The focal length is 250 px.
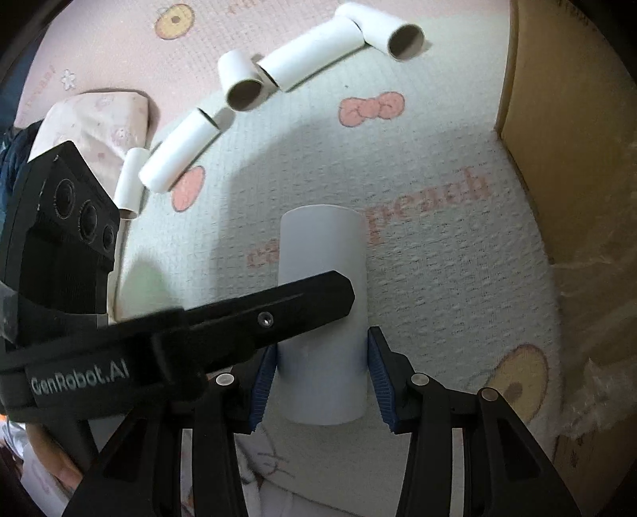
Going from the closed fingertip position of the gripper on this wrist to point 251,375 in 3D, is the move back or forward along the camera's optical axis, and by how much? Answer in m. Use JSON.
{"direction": "back", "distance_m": 0.049}

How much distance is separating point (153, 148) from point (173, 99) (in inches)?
3.55

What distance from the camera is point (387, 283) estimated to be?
135 millimetres

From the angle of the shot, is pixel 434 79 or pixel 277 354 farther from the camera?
pixel 434 79

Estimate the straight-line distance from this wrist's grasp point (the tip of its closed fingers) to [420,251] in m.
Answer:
0.072

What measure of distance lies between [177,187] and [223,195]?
88mm

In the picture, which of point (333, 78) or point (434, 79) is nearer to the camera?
point (434, 79)

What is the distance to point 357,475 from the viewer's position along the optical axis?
0.394 ft

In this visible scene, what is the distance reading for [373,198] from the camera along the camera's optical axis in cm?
14.5

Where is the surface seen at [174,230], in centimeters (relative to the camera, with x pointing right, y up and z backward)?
(-15.2, 3.9, -22.1)

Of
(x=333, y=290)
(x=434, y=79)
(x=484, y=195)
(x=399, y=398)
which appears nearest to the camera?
(x=399, y=398)

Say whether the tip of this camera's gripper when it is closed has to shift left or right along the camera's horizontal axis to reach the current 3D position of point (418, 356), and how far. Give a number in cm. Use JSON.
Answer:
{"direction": "right", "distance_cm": 5.3}

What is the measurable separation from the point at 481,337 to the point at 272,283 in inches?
5.31

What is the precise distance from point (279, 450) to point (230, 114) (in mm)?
324

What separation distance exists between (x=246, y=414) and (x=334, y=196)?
0.441 feet

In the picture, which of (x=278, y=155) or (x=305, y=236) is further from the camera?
(x=278, y=155)

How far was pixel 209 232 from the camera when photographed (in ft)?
0.644

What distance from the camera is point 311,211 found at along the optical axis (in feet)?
0.380

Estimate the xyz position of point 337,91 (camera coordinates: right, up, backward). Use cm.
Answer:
(1.5, 15.2, -17.0)

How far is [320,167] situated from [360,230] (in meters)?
0.070

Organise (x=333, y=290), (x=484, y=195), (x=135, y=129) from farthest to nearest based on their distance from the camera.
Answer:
(x=135, y=129) → (x=484, y=195) → (x=333, y=290)

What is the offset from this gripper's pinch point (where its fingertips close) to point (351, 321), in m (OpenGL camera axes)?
(0.013, 0.013, 0.024)

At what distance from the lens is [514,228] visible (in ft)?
0.354

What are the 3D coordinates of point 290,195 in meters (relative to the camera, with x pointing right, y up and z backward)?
(-0.021, 0.052, -0.169)

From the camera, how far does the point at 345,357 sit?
0.329ft

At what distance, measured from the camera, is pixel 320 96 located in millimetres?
176

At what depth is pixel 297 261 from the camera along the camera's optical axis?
114mm
